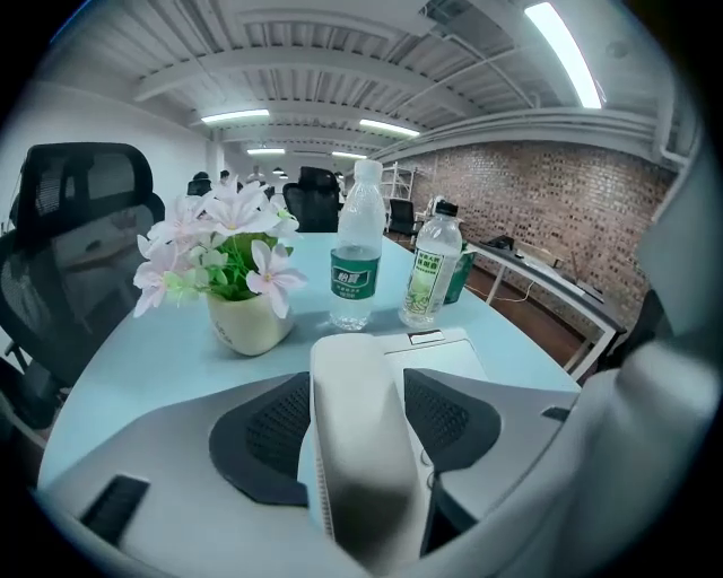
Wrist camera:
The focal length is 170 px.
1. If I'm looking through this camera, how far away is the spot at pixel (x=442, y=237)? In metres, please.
0.205 m.
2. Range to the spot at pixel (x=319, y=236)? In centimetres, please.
73.4 cm.
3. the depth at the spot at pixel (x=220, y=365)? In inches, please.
6.7 in.
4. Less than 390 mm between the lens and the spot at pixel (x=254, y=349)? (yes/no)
Yes.
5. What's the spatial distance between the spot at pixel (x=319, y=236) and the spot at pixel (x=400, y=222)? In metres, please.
2.673 m.
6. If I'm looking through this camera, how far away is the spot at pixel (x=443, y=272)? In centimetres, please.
21.8 cm.
